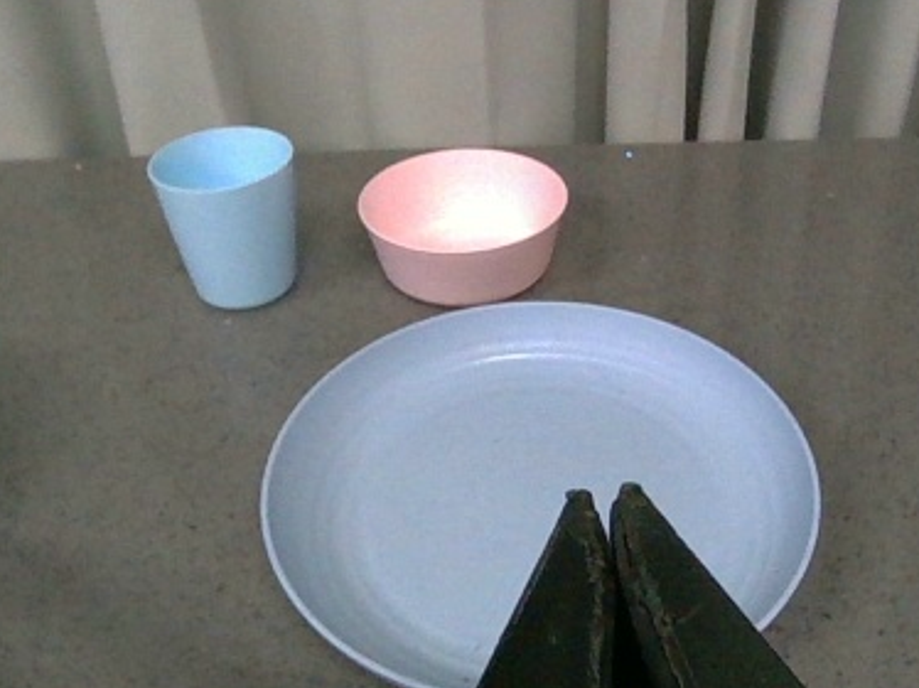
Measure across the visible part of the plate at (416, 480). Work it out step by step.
Actual span: about 22.3 cm
Edges: (268, 557), (794, 421)
Span in pixels = sqrt((794 - 268)^2 + (557 - 421)^2) = 543 px
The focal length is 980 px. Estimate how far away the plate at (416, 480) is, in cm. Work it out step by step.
Distance = focal length * actual span / span in pixels = 980 * 22.3 / 543 = 40.2 cm
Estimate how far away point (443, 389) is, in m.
0.471
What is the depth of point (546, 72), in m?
0.713
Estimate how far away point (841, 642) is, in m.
0.362
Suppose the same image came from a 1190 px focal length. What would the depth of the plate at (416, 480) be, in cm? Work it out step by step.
Distance = focal length * actual span / span in pixels = 1190 * 22.3 / 543 = 48.9 cm
